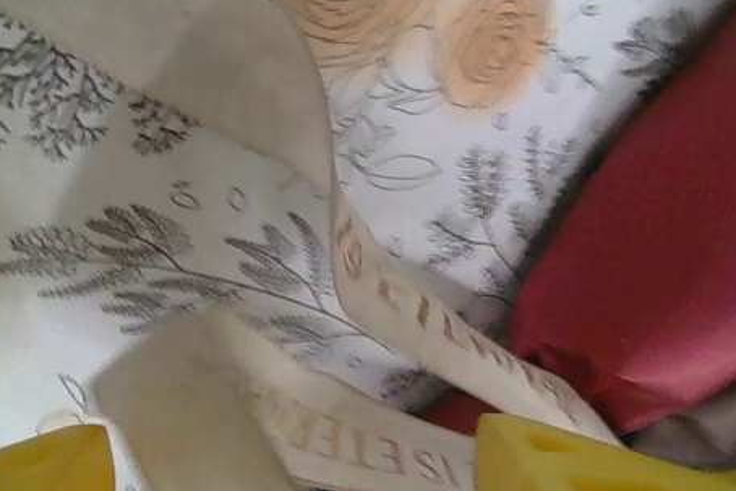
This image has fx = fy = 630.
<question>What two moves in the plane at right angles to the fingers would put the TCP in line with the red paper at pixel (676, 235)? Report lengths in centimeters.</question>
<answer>Right: 9 centimeters, up: 0 centimeters</answer>
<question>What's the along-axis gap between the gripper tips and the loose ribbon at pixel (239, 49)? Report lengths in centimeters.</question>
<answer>3 centimeters</answer>
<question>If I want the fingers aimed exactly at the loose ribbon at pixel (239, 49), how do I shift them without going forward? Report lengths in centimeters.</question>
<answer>Left: 1 centimeter, up: 5 centimeters</answer>
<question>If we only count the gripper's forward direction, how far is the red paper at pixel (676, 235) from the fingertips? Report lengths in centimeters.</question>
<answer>7 centimeters</answer>
